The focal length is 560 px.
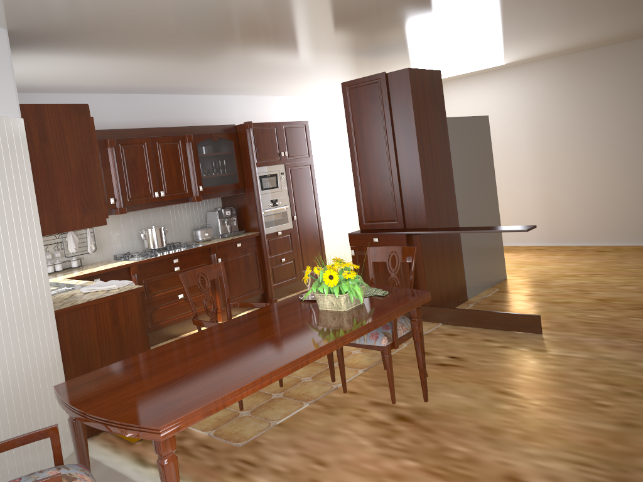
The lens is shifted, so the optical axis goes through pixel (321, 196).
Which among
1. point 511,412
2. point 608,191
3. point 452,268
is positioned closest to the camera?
point 511,412

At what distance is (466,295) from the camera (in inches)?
208

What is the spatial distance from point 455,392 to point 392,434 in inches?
23.6

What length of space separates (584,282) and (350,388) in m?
3.02

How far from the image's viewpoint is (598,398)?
304 centimetres

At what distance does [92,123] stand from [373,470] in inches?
103

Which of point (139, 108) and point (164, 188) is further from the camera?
point (139, 108)

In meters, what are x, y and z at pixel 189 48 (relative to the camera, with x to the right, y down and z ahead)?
(-0.97, -1.10, 4.11)

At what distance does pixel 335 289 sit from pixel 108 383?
3.46ft

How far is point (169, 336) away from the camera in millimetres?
5276

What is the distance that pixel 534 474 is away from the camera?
244 cm

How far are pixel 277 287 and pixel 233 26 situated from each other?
344cm

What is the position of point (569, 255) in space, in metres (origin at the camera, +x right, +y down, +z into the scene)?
(3.00, 0.71, 6.72)

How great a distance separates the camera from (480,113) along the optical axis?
7.90m

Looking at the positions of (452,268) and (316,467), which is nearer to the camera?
(316,467)

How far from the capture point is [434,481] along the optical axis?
248 centimetres

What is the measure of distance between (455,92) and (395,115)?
11.7 ft

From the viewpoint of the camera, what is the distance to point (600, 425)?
2.77m

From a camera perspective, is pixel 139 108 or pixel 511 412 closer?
pixel 511 412

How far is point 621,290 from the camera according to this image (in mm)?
4981

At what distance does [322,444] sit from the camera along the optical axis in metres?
2.94

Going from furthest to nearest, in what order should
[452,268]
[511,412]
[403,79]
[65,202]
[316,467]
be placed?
[452,268] → [403,79] → [65,202] → [511,412] → [316,467]

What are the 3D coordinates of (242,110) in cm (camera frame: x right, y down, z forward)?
(-98, -107, 685)
